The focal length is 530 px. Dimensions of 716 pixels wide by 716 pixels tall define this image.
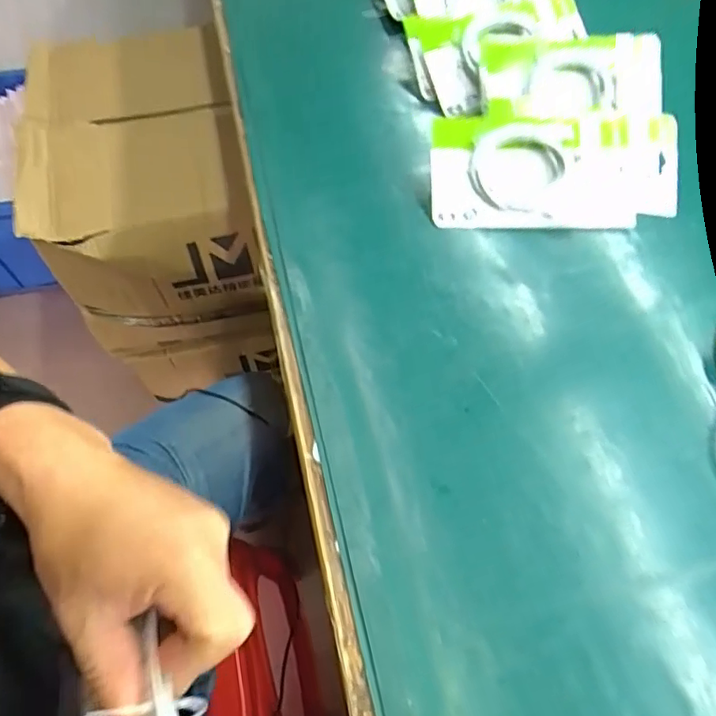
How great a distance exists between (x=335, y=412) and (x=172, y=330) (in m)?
0.547

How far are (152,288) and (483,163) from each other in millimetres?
494

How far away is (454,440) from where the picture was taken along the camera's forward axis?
368 mm

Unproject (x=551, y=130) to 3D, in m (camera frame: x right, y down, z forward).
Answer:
(0.173, -0.204, 0.476)

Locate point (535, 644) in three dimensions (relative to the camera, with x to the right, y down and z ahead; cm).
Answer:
(10.3, 16.6, 30.8)

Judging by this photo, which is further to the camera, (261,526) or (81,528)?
(261,526)

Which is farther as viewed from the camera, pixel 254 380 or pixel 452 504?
pixel 254 380

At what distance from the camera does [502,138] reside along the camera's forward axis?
1.540ft

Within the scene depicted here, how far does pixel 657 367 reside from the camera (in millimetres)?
399

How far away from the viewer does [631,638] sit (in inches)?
12.23

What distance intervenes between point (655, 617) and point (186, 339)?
74.7cm

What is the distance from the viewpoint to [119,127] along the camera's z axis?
0.785 metres

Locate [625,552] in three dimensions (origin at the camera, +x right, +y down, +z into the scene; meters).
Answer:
(0.168, 0.123, 0.334)

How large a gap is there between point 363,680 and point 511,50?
1.874 feet

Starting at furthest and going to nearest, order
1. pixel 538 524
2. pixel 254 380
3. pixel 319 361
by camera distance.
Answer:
1. pixel 254 380
2. pixel 319 361
3. pixel 538 524

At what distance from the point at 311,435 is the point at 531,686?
19.8 cm

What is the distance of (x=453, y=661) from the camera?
0.302 meters

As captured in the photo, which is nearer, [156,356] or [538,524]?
[538,524]

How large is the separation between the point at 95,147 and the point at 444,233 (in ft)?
2.010

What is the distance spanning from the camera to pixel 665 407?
1.271ft

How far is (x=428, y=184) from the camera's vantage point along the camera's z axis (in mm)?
491

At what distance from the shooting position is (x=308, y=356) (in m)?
0.403

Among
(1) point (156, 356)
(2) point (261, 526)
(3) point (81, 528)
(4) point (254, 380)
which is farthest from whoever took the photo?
(2) point (261, 526)
